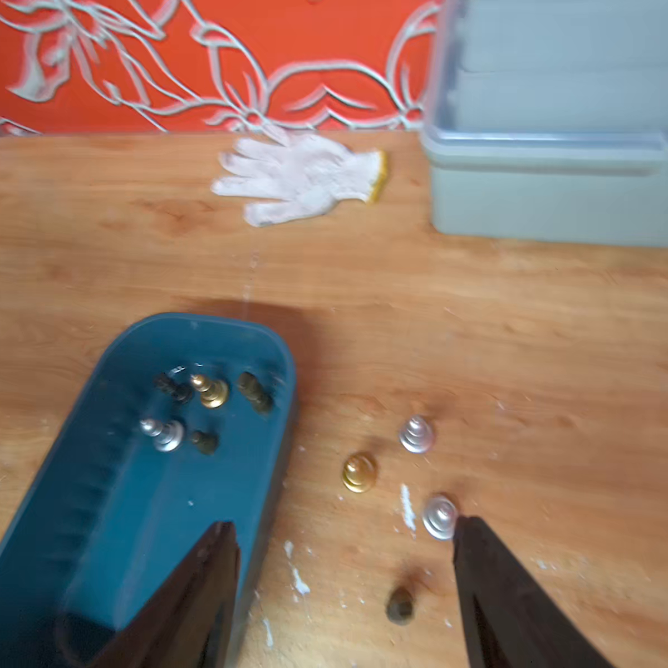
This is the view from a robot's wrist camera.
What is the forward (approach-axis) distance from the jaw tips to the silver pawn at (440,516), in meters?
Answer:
around 0.118 meters
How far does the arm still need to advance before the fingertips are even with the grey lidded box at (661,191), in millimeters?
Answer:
around 236 millimeters
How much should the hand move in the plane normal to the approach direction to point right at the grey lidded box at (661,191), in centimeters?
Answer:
23.8 centimeters to the right, then 4.6 centimeters up
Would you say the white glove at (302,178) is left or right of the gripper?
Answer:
left
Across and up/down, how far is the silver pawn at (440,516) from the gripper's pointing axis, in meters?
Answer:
0.065 meters to the right, then 0.142 meters down
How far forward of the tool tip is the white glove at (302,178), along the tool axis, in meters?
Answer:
around 0.416 meters
